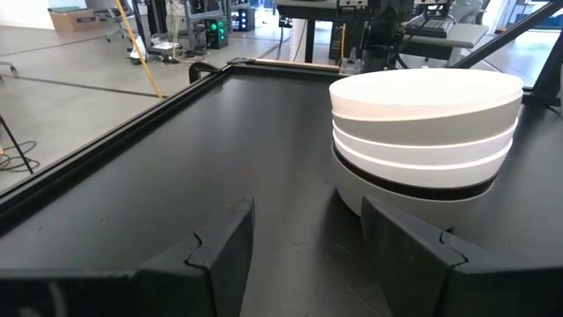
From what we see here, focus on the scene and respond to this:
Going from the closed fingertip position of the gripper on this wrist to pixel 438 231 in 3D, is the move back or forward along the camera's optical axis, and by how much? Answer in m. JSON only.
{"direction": "back", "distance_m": 0.035}

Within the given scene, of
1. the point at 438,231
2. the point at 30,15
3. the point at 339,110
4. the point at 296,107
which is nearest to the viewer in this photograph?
the point at 438,231

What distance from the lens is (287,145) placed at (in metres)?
0.43

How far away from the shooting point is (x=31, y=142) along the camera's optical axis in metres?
2.31

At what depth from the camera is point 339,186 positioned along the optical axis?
0.30 metres

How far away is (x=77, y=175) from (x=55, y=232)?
10.0 centimetres

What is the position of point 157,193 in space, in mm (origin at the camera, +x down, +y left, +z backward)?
(37, 147, -331)

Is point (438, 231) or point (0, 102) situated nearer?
point (438, 231)

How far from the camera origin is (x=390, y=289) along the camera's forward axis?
0.274ft

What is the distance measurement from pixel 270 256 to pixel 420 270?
20.6 centimetres

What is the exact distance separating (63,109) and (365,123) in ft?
11.72

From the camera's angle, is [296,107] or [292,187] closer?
[292,187]

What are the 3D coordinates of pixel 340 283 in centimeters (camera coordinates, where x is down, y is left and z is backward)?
(10.3, -4.8, -23.7)

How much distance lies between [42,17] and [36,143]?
4.93 metres

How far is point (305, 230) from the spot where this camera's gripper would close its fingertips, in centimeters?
18.6

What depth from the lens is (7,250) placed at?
0.26 metres

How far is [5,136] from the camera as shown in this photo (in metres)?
2.37

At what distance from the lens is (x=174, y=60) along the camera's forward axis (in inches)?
180.24

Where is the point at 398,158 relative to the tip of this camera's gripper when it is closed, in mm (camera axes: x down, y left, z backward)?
(-21, -79, -113)

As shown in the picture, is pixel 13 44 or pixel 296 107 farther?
pixel 13 44

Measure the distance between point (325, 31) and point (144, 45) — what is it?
314.1 cm

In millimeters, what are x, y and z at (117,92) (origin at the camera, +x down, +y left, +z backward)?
(-805, 1960, -3323)

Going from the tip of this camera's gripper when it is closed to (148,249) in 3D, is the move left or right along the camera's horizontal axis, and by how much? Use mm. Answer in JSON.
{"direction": "left", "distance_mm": 136}

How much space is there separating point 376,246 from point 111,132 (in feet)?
1.46

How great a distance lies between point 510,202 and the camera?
0.33 metres

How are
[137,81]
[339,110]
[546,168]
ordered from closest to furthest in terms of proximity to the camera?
[339,110]
[546,168]
[137,81]

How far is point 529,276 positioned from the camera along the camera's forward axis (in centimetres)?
4.1
